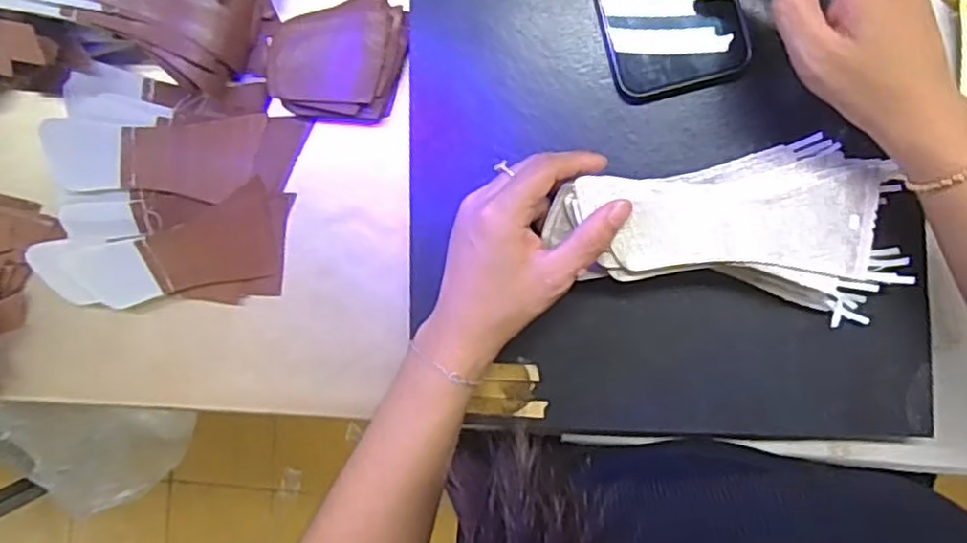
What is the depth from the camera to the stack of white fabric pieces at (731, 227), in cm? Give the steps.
Edge pixels: (550, 203), (912, 279)
True size across the view ≈ 20.8 cm
Size in pixels = √((912 - 550)² + (279 - 203)²) = 370 px
Focal length ≈ 670 px
Depth = focal length · true size / size in pixels = 670 · 20.8 / 370 = 37.7 cm
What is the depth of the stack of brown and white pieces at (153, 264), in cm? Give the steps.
Edge pixels: (35, 275), (295, 198)
True size across the view ≈ 18.7 cm
Size in pixels = √((295 - 35)² + (275 - 198)²) = 271 px
Depth = focal length · true size / size in pixels = 670 · 18.7 / 271 = 46.2 cm
